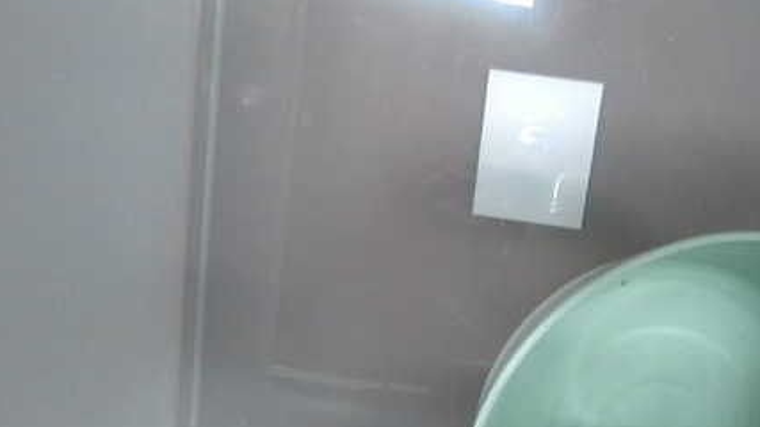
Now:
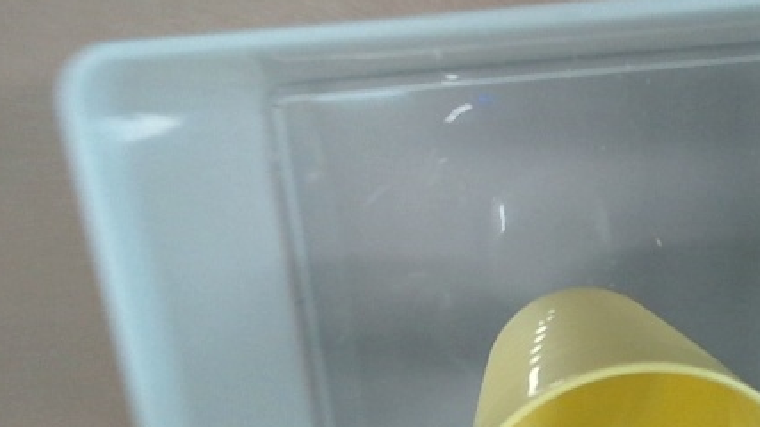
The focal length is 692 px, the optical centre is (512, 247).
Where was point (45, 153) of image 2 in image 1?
out of view
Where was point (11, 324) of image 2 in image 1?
out of view
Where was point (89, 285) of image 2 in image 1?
out of view
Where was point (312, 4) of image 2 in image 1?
out of view
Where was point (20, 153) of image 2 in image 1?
out of view
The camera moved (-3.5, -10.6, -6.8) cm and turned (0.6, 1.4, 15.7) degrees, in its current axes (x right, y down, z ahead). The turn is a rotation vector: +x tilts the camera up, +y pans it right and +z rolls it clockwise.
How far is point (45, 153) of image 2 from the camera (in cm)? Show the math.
Match in image 1: out of view, so can't triangulate
Depth ≈ 25.0 cm
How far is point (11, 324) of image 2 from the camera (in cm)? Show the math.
Match in image 1: out of view, so can't triangulate
Depth ≈ 26.5 cm
